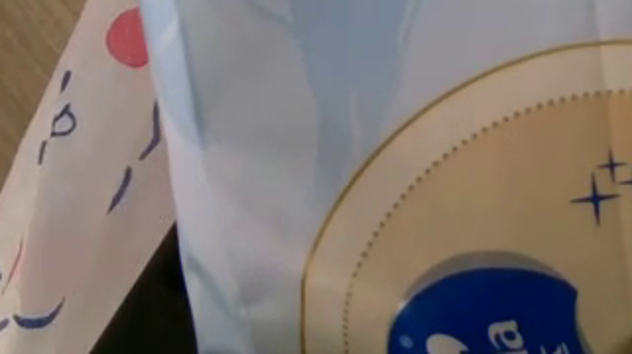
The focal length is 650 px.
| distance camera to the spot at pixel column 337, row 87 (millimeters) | 61 |
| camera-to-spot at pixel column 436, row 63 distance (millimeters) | 58 |
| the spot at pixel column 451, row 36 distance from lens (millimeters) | 57 |
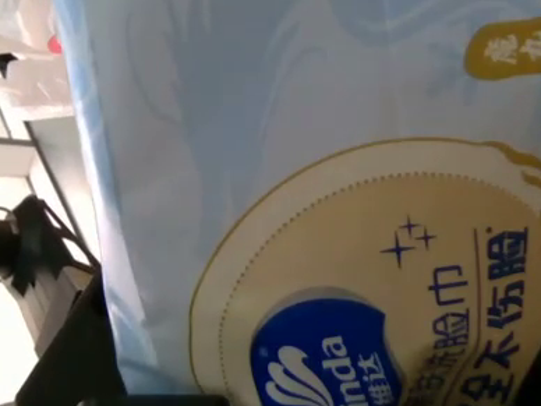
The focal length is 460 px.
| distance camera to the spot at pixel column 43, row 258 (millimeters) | 642 |
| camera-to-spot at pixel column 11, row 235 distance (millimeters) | 675 |
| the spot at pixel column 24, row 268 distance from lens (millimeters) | 662 |
